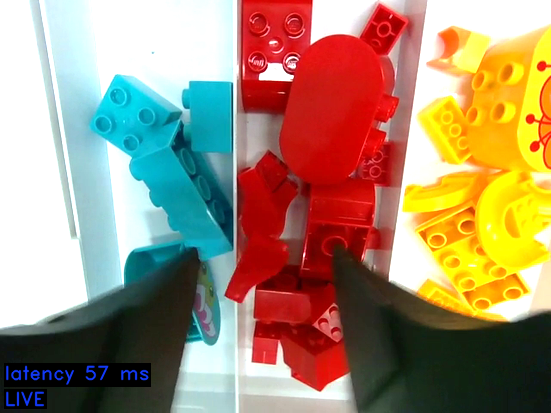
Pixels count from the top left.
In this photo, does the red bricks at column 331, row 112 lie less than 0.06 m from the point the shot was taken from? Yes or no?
No.
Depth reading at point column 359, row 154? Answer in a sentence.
Along the camera's viewing axis, point column 359, row 154 is 0.143 m out.
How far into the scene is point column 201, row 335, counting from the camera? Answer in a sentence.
Relative to the camera, point column 201, row 335 sits at a depth of 0.174 m.
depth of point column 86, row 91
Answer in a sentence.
In camera coordinates, point column 86, row 91 has a depth of 0.168 m.
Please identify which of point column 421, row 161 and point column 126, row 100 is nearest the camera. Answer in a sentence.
Of point column 421, row 161 and point column 126, row 100, the camera is closer to point column 126, row 100.
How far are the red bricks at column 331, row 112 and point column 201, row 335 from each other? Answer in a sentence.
The vector from the red bricks at column 331, row 112 to point column 201, row 335 has a length of 0.126 m.
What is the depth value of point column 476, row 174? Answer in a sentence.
Point column 476, row 174 has a depth from the camera of 0.177 m.
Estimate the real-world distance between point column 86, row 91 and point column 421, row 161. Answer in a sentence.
The 3D distance between point column 86, row 91 and point column 421, row 161 comes to 0.178 m.
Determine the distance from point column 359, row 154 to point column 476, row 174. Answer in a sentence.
Measured in 3D, the distance from point column 359, row 154 to point column 476, row 174 is 0.077 m.
